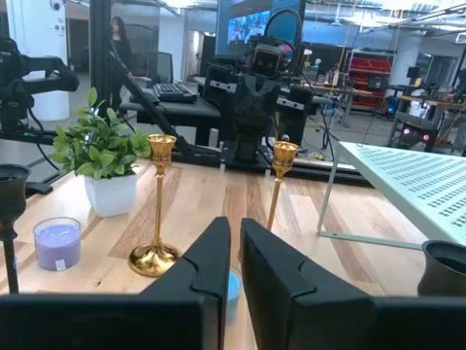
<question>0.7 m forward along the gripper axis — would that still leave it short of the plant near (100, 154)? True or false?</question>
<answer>False.</answer>
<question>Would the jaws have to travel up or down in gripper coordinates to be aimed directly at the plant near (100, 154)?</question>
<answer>Down.</answer>
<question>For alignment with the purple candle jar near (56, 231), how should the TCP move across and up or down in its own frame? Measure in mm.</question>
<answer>Left 188 mm, then down 138 mm.</answer>
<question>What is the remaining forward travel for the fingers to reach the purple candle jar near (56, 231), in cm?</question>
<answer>Approximately 23.5 cm.</answer>
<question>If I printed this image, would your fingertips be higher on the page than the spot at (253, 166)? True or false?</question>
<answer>False.</answer>
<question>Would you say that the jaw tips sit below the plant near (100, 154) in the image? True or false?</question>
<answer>True.</answer>
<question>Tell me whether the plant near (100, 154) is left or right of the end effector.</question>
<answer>Left.</answer>
